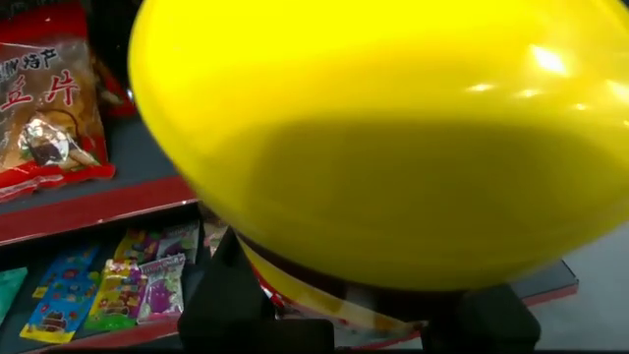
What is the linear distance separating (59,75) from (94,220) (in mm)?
198

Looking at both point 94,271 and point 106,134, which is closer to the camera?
point 106,134

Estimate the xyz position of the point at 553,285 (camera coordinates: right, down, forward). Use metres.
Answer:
(0.796, 0.359, 1.073)

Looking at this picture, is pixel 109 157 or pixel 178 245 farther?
pixel 178 245

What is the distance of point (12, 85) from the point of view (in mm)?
404

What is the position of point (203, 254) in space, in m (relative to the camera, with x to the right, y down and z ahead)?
(-0.272, 0.180, 0.766)

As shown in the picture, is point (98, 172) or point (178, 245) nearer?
point (98, 172)

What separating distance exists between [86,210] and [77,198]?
0.76 inches

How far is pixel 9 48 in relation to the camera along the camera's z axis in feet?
1.38

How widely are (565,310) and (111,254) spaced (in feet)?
4.65

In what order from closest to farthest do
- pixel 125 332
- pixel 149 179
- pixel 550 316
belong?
pixel 149 179 → pixel 125 332 → pixel 550 316

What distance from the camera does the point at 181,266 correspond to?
71.7 cm

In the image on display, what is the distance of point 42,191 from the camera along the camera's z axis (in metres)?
0.39

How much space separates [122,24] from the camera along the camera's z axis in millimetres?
516

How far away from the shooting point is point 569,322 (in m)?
1.07

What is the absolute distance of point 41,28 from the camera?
43.3 centimetres

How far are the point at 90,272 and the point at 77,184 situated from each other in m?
0.47

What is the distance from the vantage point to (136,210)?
0.39 m

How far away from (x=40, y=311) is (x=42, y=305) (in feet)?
0.04

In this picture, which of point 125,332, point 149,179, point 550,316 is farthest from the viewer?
point 550,316

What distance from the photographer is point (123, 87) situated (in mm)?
521

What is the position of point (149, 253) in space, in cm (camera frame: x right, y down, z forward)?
(-40.6, 17.9, 77.0)

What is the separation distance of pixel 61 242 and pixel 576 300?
5.271ft
